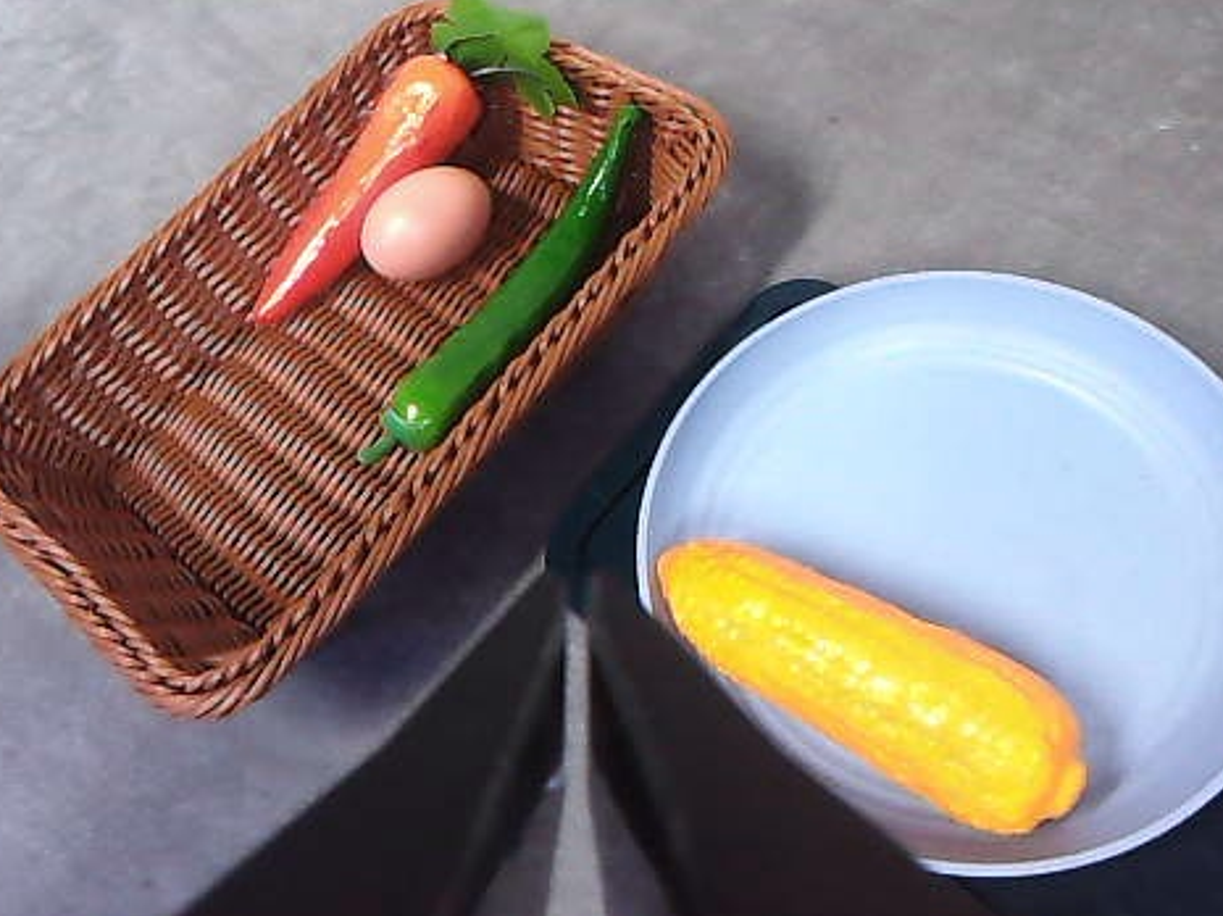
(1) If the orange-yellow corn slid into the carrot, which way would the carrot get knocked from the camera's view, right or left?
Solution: left
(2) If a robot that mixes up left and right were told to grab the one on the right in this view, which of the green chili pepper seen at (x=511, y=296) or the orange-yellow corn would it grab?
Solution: the green chili pepper
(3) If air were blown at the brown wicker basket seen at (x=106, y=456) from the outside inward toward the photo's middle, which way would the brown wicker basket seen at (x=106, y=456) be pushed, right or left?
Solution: right
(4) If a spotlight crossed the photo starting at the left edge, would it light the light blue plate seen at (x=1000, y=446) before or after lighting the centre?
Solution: after
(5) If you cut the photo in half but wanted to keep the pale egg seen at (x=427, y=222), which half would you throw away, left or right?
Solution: right
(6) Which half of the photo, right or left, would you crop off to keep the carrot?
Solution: right
